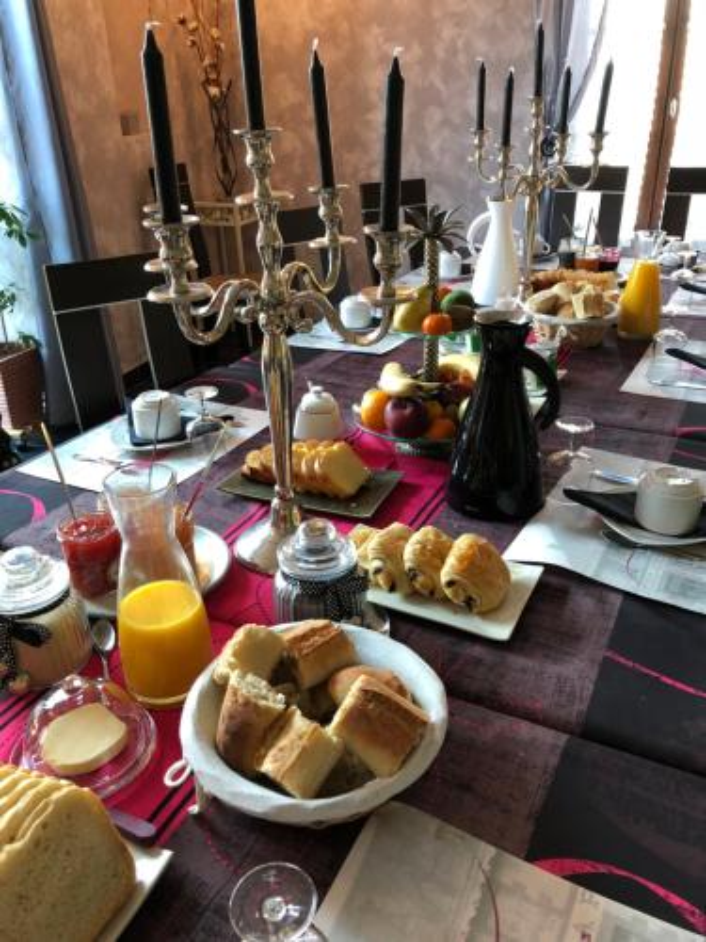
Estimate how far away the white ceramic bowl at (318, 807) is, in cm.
54.8
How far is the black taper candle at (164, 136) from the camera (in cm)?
63.5
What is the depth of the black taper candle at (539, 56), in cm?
163.6
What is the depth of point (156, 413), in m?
1.196
